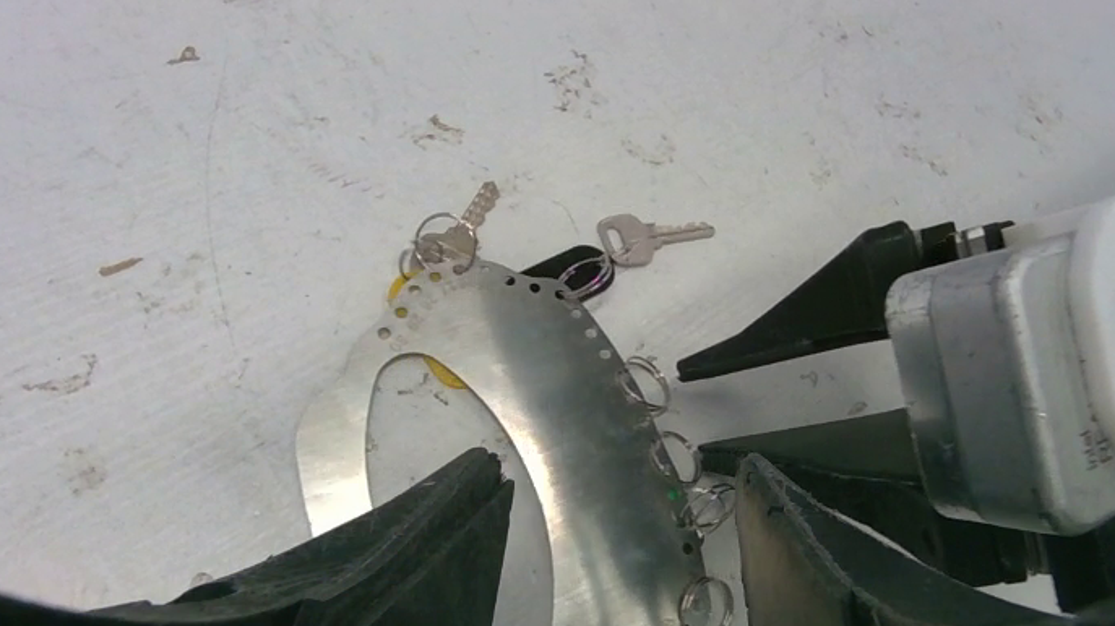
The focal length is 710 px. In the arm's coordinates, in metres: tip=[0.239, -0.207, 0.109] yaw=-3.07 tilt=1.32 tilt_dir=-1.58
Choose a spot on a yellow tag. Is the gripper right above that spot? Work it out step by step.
Yellow tag: pixel (440, 372)
Spot straight below the gripper: (534, 550)
Gap right in the image ≈ -0.039 m
Gap up in the image ≈ 0.060 m
Image right, in the arm's axes = (cos(yaw), sin(yaw)) = (cos(-3.07), sin(-3.07)) = (-0.997, -0.072)
Image up, in the arm's axes = (-sin(yaw), cos(yaw)) = (0.072, -0.997)
Move = gap right × image right + gap up × image up = -0.039 × (-0.997, -0.072) + 0.060 × (0.072, -0.997) = (0.043, -0.057) m
Target = tip + move = (0.239, -0.207) + (0.043, -0.057) = (0.282, -0.264) m
Length of the move = √(0.043² + (-0.057)²) = 0.071 m
Lined up (within 0.02 m)? 0.071 ≥ 0.02, so no
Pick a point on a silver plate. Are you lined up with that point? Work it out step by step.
Silver plate: pixel (494, 320)
Spot straight below the gripper: (534, 550)
Gap right in the image ≈ -0.022 m
Gap up in the image ≈ 0.082 m
Image right, in the arm's axes = (cos(yaw), sin(yaw)) = (cos(-3.07), sin(-3.07)) = (-0.997, -0.072)
Image up, in the arm's axes = (-sin(yaw), cos(yaw)) = (0.072, -0.997)
Move = gap right × image right + gap up × image up = -0.022 × (-0.997, -0.072) + 0.082 × (0.072, -0.997) = (0.028, -0.080) m
Target = tip + move = (0.239, -0.207) + (0.028, -0.080) = (0.267, -0.287) m
Length of the move = √(0.028² + (-0.080)²) = 0.085 m
Lined up (within 0.02 m)? 0.085 ≥ 0.02, so no
